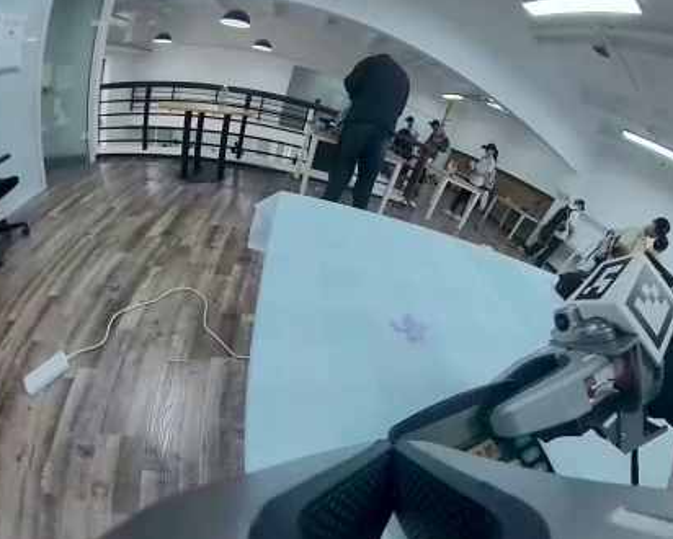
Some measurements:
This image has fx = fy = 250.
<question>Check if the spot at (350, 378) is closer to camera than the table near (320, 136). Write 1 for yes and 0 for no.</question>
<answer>1</answer>
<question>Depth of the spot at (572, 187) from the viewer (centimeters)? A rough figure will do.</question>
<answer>~372 centimeters</answer>
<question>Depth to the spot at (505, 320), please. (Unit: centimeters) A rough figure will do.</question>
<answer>~37 centimeters</answer>
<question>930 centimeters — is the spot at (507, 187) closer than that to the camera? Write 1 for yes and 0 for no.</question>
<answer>1</answer>
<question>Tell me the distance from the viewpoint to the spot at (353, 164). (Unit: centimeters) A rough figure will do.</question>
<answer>~218 centimeters</answer>
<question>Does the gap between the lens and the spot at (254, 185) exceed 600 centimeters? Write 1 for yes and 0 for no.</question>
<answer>0</answer>
